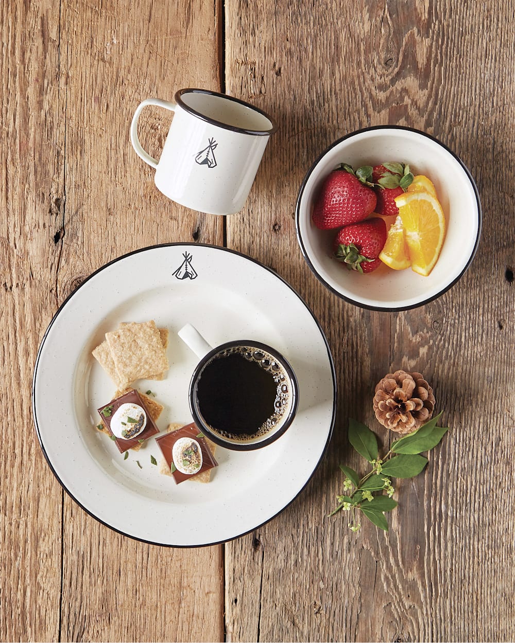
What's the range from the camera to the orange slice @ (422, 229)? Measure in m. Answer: 0.583
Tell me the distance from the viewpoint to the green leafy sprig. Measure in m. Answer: 0.634
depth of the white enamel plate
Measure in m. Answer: 0.632
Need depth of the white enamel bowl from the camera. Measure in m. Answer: 0.611
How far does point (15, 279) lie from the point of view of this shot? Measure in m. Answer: 0.648
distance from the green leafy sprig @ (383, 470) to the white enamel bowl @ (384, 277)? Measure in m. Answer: 0.173
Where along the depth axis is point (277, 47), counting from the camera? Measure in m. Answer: 0.636
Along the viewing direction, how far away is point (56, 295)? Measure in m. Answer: 0.648
